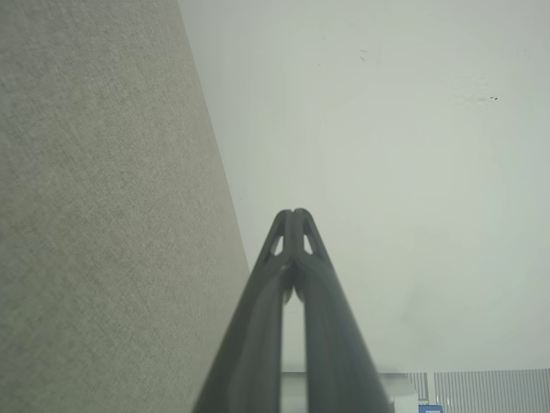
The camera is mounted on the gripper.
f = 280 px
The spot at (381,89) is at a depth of 52.4 cm.
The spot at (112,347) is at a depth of 20.1 cm.
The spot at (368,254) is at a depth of 80.0 cm.
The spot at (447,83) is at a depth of 50.1 cm.
